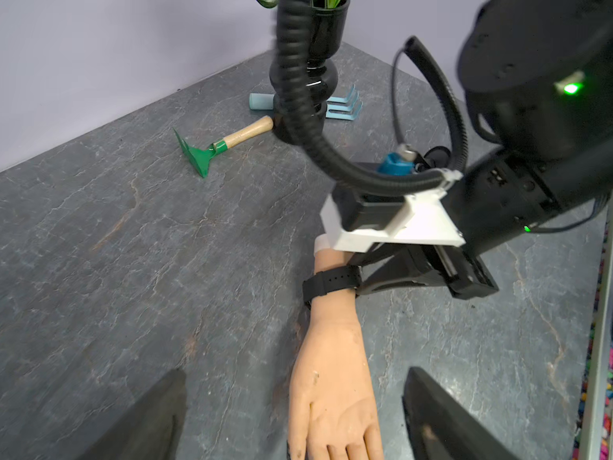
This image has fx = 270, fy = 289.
- If detections are sorted by top-left-origin y in ascending order, which comes first, the watch or the black vase?
- The black vase
- Turn the image upside down: which of the watch or the black vase would now appear lower?
- The black vase
- Scanning the image from right to left, would you reach the black vase after or before the gripper?
- Before
